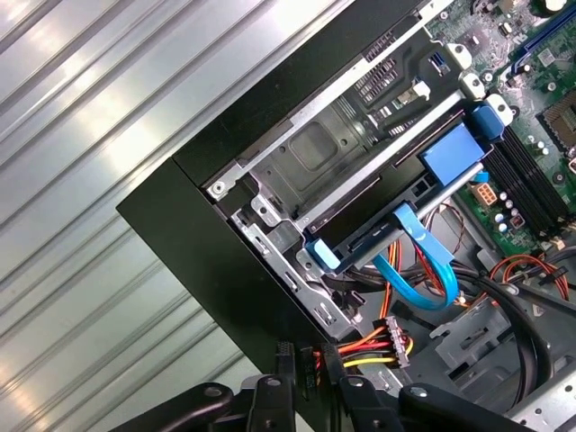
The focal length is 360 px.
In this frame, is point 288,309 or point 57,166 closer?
point 288,309

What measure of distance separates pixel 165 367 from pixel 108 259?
0.392 ft

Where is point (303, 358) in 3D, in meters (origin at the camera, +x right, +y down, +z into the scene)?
(0.007, 0.062, 0.161)

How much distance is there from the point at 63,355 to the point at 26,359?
35 millimetres

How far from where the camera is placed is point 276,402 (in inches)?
3.79

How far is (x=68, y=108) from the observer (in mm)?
323

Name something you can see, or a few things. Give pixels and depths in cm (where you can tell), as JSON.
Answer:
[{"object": "blue data cable", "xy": [447, 280]}, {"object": "disk", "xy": [361, 241], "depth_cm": 18.7}]

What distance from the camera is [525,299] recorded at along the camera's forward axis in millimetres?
304

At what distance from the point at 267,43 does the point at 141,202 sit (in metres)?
0.228

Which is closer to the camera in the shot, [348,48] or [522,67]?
[348,48]

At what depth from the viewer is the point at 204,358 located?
0.349m

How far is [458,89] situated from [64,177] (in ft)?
1.090

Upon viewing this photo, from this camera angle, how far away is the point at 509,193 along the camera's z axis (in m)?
0.316

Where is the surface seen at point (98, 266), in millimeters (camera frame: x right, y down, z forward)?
(-181, 44, 338)

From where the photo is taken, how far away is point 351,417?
3.55 inches

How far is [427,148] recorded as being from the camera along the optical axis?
0.589 feet

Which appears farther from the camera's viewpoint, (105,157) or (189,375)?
(189,375)

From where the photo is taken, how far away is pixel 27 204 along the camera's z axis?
1.082 ft
